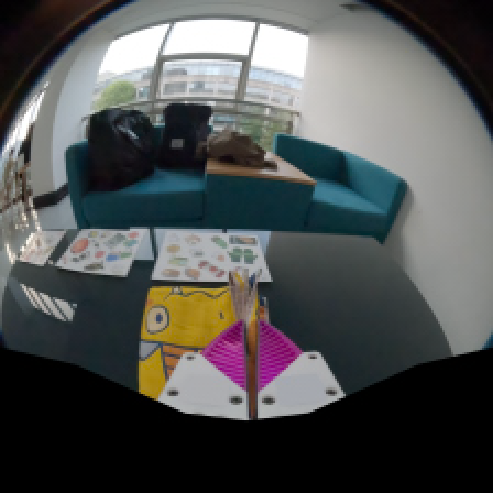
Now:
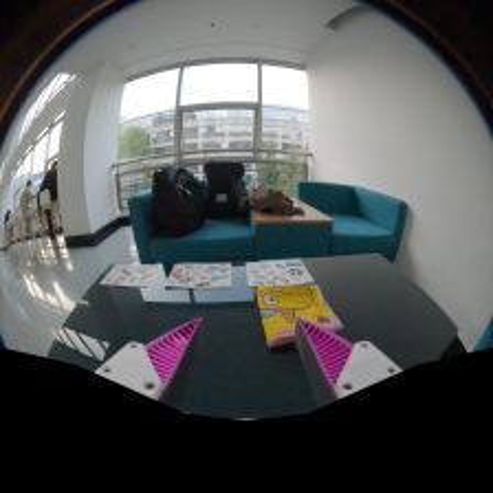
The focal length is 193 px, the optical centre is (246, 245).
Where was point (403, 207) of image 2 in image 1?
[403, 187]
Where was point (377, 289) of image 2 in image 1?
[374, 303]
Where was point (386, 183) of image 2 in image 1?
[384, 156]
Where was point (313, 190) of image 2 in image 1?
[294, 146]
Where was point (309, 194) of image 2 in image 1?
[288, 150]
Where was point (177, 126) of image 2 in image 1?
[155, 75]
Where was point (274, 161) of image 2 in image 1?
[256, 115]
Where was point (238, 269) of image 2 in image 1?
[151, 243]
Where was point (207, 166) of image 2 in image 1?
[168, 108]
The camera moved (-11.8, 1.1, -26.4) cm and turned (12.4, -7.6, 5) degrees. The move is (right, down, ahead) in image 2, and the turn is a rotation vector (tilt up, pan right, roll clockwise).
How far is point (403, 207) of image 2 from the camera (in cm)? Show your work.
In image 1: (403, 187)
Lens distortion: too large to triangulate
Depth by eye ≈ 101.5 cm
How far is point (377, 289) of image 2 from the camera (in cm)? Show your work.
In image 1: (374, 303)
Lens distortion: too large to triangulate
Depth by eye ≈ 51.4 cm
